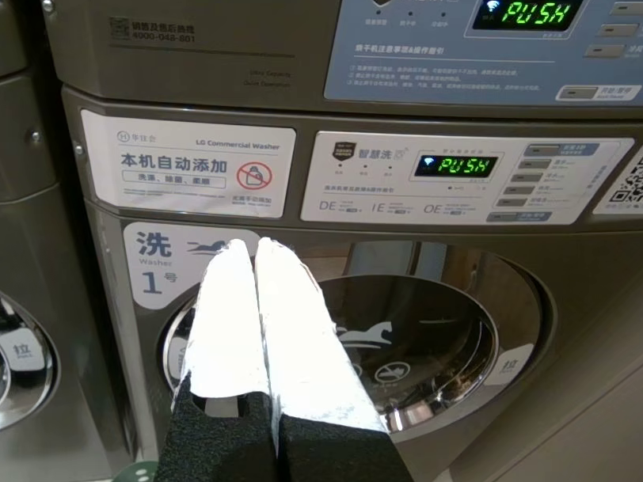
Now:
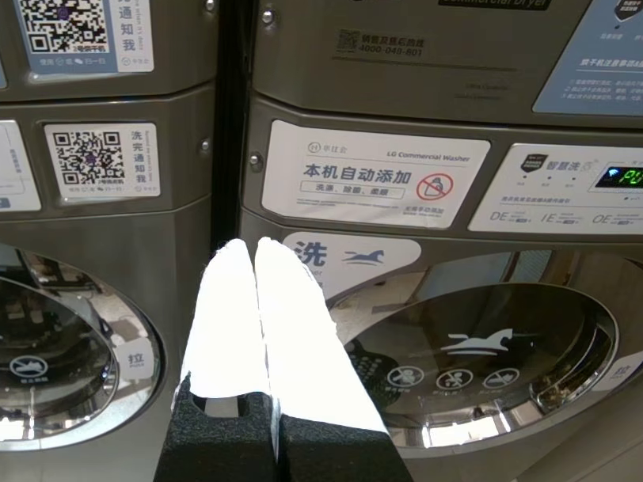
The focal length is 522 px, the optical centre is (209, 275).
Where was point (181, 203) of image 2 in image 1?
[23, 193]
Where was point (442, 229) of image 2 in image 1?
[275, 218]
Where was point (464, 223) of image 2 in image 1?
[295, 213]
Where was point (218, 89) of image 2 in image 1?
[35, 79]
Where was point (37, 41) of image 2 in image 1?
out of view
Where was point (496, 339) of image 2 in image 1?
[376, 332]
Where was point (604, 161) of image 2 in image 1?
[414, 149]
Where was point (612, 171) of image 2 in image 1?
[427, 159]
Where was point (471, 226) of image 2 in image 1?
[303, 216]
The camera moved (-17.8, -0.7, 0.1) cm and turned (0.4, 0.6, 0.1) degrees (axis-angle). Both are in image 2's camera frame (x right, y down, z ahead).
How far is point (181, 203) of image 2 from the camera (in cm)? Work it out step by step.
Match in image 1: (23, 193)
Lens distortion: small
Corrected for the turn = (23, 193) rotated by (-0.4, -0.6, -0.1) degrees = (17, 197)
Shift in x = 17 - 181 = -164 px
Pixels from centre = 17 - 209 = -192 px
Depth = (focal length * move right - pixels from centre * move ahead) / shift = (522 * (-17.8) - (-192) * 0.1) / (-164) = (-9291.6 - (-19.2)) / (-164) = -9272.4 / (-164) = 56.5 cm
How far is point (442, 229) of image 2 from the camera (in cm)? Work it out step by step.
Match in image 1: (275, 218)
Lens distortion: small
Corrected for the turn = (275, 218) rotated by (-0.4, -0.6, -0.1) degrees = (269, 222)
Shift in x = 269 - 442 = -173 px
Pixels from centre = 269 - 209 = 60 px
Depth = (focal length * move right - pixels from centre * move ahead) / shift = (522 * (-17.8) - 60 * 0.1) / (-173) = (-9291.6 - 6) / (-173) = -9297.6 / (-173) = 53.7 cm
